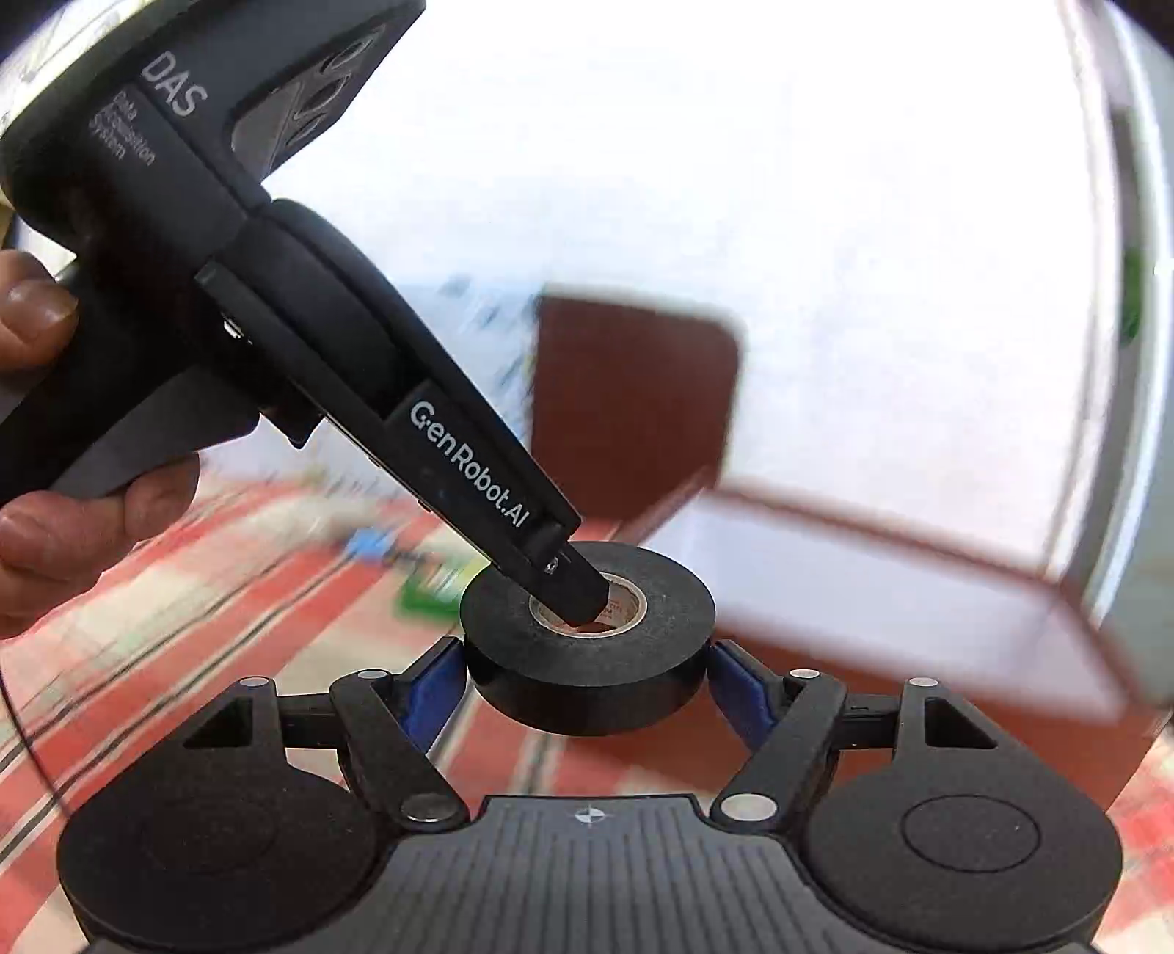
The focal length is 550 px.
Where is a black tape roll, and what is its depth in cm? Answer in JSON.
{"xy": [588, 646], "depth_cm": 11.5}
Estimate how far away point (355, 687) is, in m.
0.09
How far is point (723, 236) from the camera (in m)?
0.50
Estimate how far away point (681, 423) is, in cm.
53.8
